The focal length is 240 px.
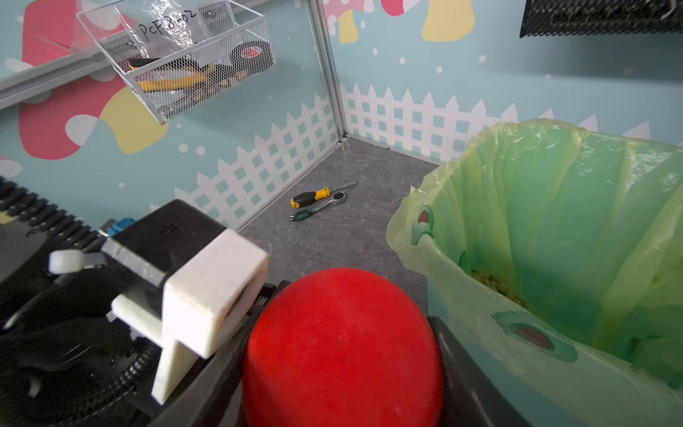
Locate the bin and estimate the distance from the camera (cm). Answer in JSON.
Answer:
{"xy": [554, 374], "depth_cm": 16.6}

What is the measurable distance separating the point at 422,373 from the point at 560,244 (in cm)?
32.4

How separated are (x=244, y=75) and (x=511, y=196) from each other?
0.488 meters

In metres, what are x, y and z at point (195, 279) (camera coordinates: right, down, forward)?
(-0.046, 0.022, 0.078)

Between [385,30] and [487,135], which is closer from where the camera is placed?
[487,135]

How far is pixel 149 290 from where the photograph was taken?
80 millimetres

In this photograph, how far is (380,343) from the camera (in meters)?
0.071

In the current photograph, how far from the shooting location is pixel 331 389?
0.211 ft

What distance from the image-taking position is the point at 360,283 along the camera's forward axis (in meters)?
0.086

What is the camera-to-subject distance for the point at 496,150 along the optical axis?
0.272 m

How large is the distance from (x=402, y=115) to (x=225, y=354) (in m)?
0.712

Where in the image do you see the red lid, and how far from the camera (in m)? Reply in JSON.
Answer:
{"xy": [343, 355], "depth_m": 0.069}

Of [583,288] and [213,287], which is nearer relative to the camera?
[213,287]

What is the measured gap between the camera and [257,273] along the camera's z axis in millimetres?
90

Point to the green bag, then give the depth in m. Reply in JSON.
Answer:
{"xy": [554, 203], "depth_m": 0.277}

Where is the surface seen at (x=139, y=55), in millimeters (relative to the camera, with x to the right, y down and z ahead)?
(-332, -237, 402)

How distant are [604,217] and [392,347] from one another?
31.3cm

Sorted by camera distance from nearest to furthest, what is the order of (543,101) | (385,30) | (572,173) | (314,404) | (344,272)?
(314,404)
(344,272)
(572,173)
(543,101)
(385,30)

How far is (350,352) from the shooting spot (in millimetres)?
70

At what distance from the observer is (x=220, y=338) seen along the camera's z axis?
0.082 m
